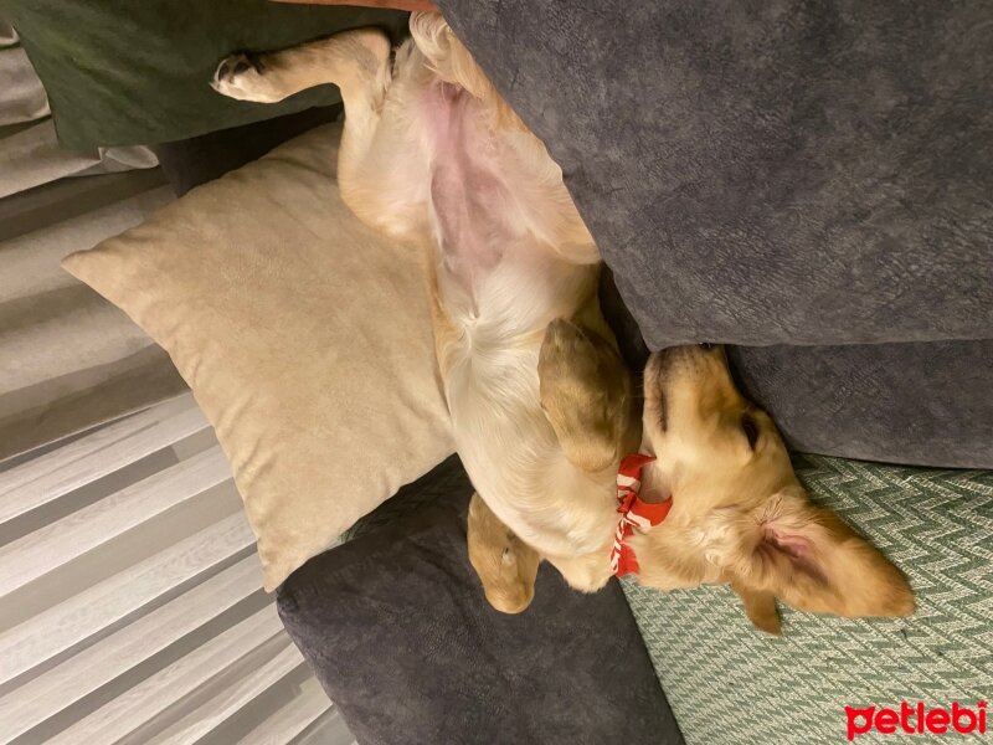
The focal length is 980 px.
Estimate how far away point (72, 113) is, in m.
0.897
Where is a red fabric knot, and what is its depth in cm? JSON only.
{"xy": [633, 512], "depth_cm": 95.4}
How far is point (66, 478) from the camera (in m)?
1.042
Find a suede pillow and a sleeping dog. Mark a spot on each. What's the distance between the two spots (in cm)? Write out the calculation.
Suede pillow: pixel (291, 340), depth ≈ 99.3 cm
Sleeping dog: pixel (560, 356), depth ≈ 92.9 cm
Offset across the image ≈ 26.9 cm
Depth offset = 99.3 - 92.9 = 6.4 cm
Distance = √(offset across the image² + depth offset²) = √(26.9² + 6.4²) = 27.7 cm
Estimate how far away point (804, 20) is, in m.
0.585
